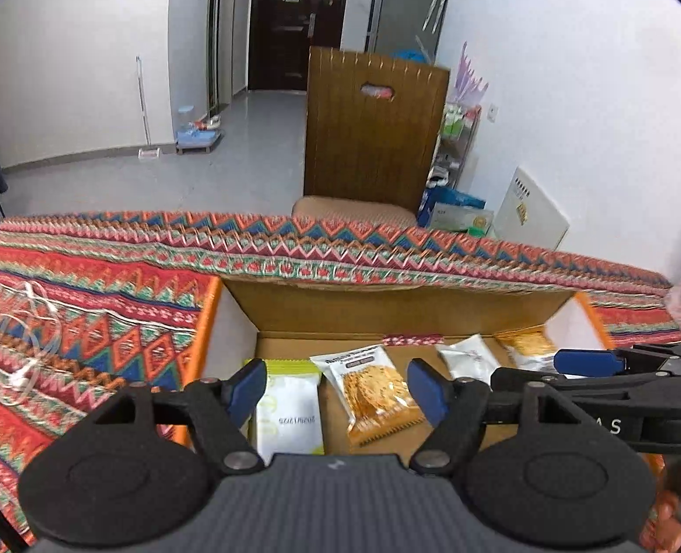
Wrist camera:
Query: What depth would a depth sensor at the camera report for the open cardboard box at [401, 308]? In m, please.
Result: ~0.25 metres
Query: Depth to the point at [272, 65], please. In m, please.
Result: ~3.59 metres
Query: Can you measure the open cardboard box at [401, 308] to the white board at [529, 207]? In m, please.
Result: ~1.12 metres
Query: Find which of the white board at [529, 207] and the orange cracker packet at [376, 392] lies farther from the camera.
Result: The white board
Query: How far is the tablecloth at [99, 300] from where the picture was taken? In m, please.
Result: ~0.27 metres
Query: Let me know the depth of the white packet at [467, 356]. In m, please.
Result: ~0.25 metres
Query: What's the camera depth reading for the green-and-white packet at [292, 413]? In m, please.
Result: ~0.20 metres
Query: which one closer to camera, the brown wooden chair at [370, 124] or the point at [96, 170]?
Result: The brown wooden chair at [370, 124]
